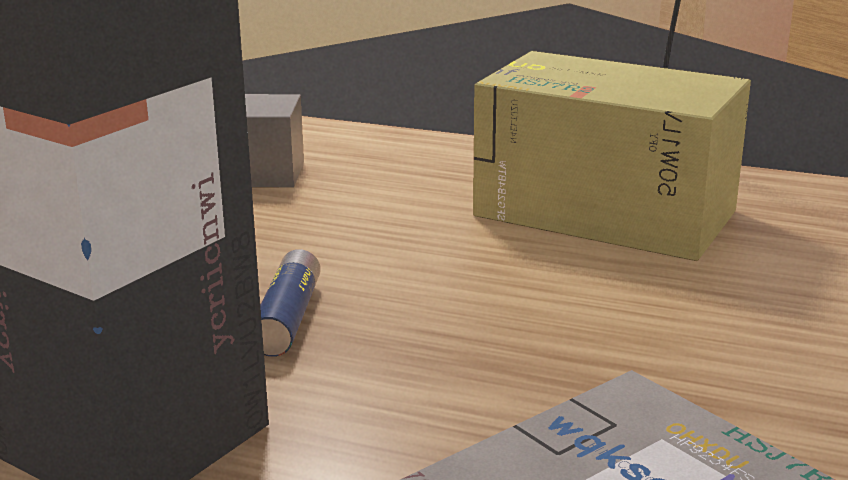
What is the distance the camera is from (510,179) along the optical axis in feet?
1.887

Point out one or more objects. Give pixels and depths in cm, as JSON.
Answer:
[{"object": "battery", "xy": [287, 300], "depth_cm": 47.2}]

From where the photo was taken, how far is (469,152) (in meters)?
0.683

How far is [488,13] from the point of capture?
455.4 cm

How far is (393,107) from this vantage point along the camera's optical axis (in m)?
0.765

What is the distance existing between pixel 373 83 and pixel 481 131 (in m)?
0.257

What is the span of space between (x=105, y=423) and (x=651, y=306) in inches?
9.81

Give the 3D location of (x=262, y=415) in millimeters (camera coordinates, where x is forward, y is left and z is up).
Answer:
(413, 58, -63)

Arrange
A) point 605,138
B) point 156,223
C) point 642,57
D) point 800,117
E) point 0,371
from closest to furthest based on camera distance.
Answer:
1. point 156,223
2. point 0,371
3. point 605,138
4. point 800,117
5. point 642,57

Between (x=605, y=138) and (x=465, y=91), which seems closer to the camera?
(x=605, y=138)

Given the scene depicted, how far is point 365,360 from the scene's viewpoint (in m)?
0.461

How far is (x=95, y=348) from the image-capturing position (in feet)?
1.120

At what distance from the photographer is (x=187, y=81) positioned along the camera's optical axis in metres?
0.344

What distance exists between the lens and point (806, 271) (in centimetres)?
53.3

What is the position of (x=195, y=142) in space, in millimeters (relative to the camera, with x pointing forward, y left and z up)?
(353, 70, 30)

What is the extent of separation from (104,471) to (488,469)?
0.121 meters

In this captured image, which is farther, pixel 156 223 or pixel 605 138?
pixel 605 138

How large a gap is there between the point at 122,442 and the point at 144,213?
0.073 meters
